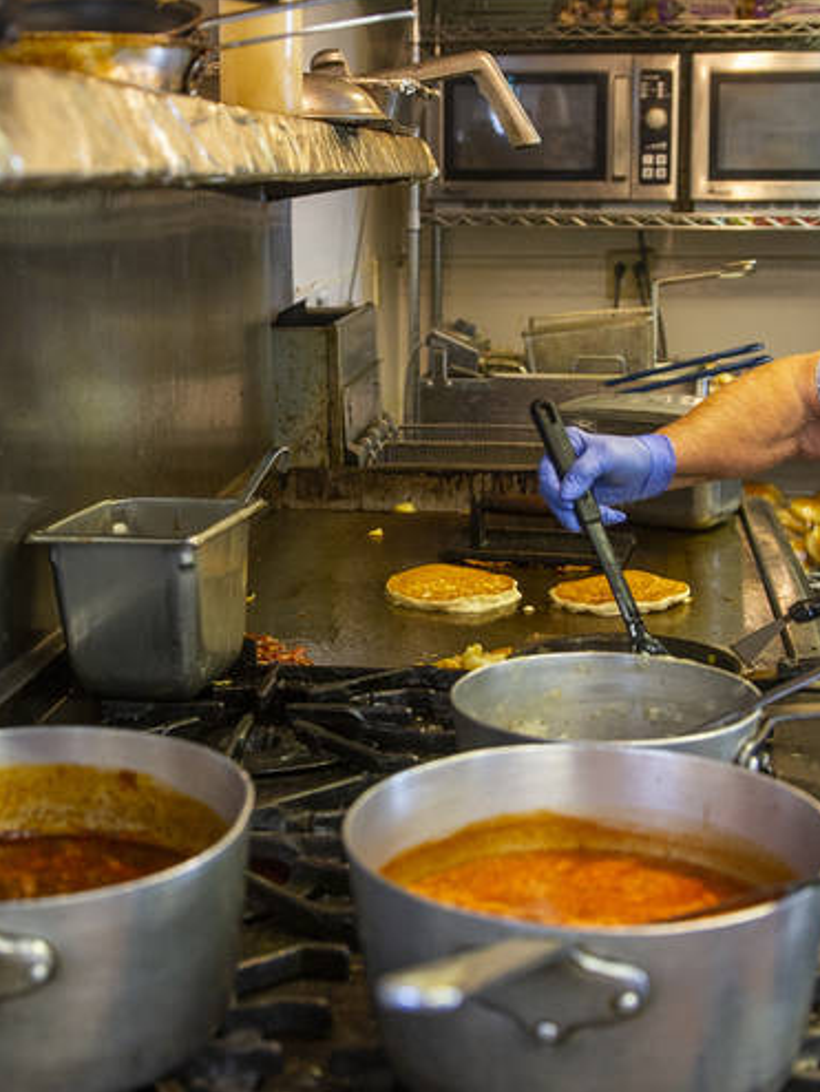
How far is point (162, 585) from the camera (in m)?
2.01
